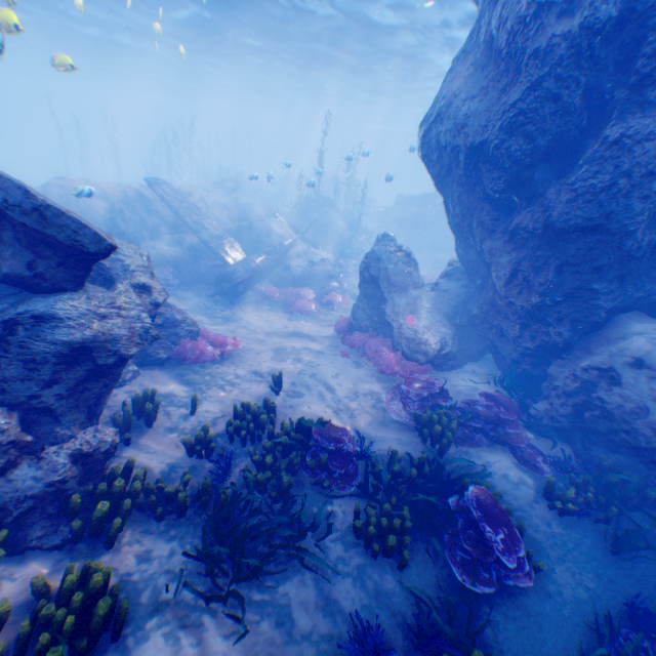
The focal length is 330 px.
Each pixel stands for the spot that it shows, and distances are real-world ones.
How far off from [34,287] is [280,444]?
16.8 ft

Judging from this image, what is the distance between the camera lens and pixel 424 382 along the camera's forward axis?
8320 millimetres

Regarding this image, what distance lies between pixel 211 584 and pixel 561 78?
10935mm

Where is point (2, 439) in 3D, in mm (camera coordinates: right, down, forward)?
(-4352, 1487, 4387)

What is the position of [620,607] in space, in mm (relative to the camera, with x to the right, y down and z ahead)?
(4538, 4331, 5086)

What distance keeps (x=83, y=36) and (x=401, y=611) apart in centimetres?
4291

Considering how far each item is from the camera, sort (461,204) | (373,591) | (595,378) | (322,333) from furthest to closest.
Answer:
(322,333)
(461,204)
(595,378)
(373,591)

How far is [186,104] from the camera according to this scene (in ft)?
212

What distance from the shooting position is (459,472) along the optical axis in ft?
21.6

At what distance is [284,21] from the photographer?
19406 mm

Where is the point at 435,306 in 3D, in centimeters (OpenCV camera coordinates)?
(365, -72, 1117)

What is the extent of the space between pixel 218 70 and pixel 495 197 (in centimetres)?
3722

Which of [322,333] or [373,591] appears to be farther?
[322,333]

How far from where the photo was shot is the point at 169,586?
4320 mm

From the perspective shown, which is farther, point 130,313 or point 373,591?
point 130,313

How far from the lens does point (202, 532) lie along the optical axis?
16.3 ft

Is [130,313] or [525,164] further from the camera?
[525,164]

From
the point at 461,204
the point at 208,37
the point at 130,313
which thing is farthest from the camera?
the point at 208,37

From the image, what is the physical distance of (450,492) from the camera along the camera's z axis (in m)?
6.33

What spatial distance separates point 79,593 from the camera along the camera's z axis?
3.52 m

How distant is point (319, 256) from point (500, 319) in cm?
1117

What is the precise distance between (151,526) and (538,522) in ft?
22.5

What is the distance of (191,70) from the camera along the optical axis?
35125 millimetres
